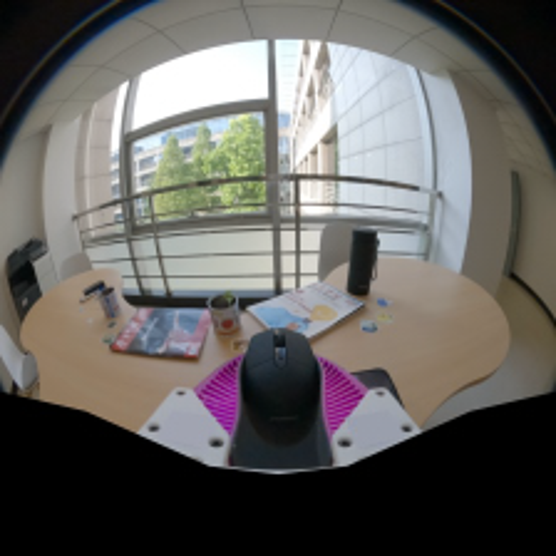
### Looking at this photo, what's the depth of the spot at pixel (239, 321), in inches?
approximately 20.6 in

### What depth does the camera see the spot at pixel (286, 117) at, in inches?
approximately 61.9 in

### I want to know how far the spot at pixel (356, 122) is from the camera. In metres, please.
approximately 2.561 m

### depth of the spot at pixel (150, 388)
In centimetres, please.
approximately 34.5 cm

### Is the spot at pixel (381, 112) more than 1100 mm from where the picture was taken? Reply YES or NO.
YES

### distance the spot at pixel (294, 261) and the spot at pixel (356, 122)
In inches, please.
approximately 102.2 in

